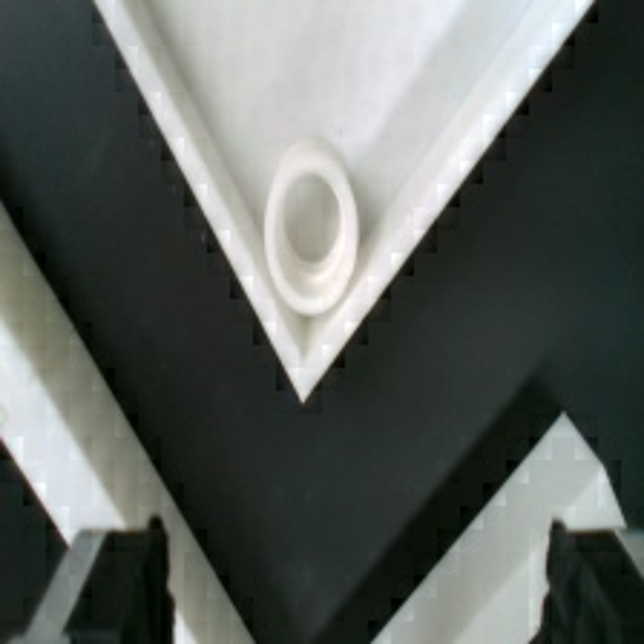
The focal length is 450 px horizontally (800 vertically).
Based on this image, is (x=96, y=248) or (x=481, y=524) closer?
(x=96, y=248)

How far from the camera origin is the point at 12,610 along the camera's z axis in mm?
209

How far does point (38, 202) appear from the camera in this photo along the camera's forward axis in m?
0.176

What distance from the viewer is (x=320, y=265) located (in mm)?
175

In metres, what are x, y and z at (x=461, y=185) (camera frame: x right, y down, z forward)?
(0.054, -0.030, 0.182)

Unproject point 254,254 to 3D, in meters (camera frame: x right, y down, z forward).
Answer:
(-0.026, -0.013, 0.166)

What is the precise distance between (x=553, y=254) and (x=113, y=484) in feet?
0.602

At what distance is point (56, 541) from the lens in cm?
20.3

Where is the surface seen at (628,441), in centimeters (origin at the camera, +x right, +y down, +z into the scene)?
(13.7, 3.2, 20.7)

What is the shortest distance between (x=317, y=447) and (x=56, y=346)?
105 mm

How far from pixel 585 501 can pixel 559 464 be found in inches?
0.50

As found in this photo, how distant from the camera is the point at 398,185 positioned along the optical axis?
0.181m

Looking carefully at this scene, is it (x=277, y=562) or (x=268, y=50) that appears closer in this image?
(x=268, y=50)

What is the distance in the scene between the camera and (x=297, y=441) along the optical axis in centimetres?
19.8

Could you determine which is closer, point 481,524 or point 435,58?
point 435,58

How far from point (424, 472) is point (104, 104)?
156 mm

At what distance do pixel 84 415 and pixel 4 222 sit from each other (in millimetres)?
52

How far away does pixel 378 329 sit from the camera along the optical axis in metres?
0.191

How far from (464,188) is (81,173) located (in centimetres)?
15.0

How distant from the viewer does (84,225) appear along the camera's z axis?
179mm

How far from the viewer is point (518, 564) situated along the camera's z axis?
0.605 feet
